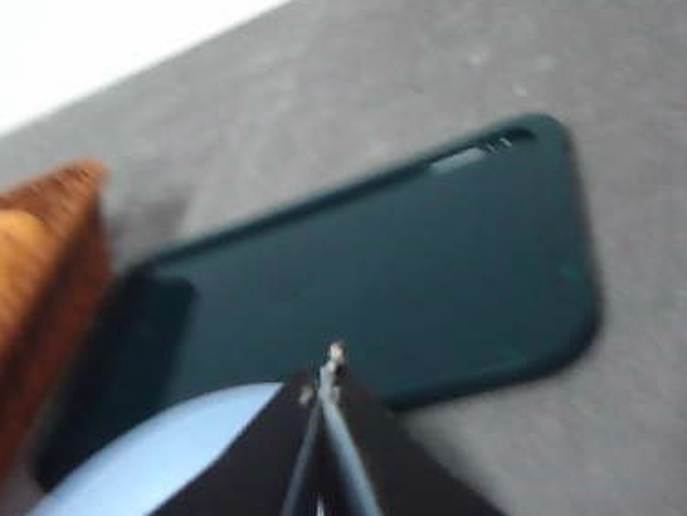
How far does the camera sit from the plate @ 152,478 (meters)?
0.328 meters or so.
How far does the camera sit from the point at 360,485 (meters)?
0.093 meters or so.
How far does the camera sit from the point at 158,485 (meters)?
0.327 meters or so.
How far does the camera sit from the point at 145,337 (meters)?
0.435 meters or so.
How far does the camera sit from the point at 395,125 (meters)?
0.479 meters or so.
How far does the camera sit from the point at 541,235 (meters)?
0.343 meters or so.
